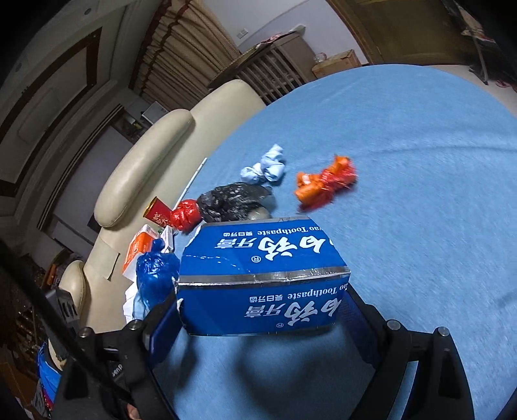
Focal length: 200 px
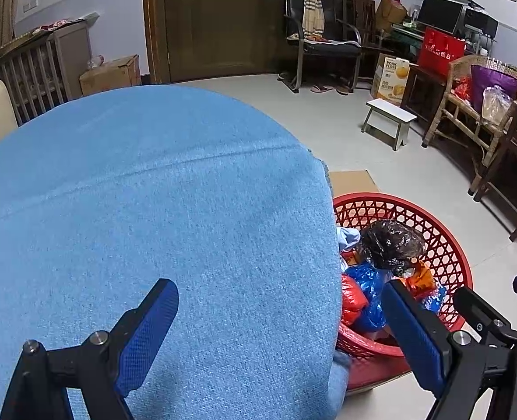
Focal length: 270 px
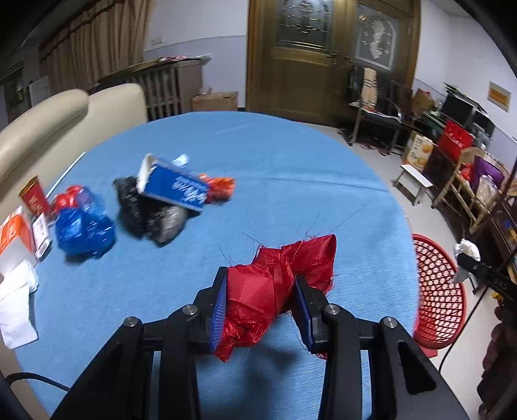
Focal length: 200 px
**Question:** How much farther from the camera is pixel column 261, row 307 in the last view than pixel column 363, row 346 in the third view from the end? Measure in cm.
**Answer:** 2.9

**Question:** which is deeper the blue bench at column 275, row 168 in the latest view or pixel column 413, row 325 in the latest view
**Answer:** blue bench at column 275, row 168 in the latest view

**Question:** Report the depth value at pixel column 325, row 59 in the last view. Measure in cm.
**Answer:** 170.4

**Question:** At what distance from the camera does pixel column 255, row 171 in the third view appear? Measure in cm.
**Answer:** 33.6

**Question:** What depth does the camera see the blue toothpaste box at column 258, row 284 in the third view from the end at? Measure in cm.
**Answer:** 8.7

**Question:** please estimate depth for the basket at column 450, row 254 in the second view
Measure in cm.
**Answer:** 31.2

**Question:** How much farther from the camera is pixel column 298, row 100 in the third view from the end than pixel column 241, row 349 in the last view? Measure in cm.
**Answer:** 29.2

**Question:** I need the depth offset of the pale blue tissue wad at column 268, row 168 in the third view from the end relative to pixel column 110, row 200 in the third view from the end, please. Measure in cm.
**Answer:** -21.7

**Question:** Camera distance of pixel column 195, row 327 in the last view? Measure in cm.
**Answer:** 6.9

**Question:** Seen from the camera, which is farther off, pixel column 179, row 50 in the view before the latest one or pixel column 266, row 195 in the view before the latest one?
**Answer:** pixel column 179, row 50 in the view before the latest one

